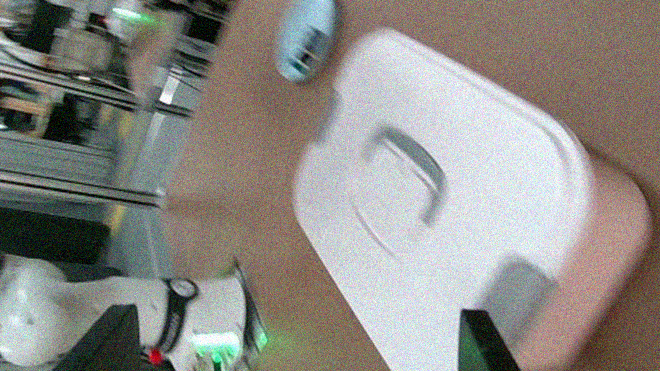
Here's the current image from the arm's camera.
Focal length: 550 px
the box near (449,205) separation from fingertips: 10.9 inches
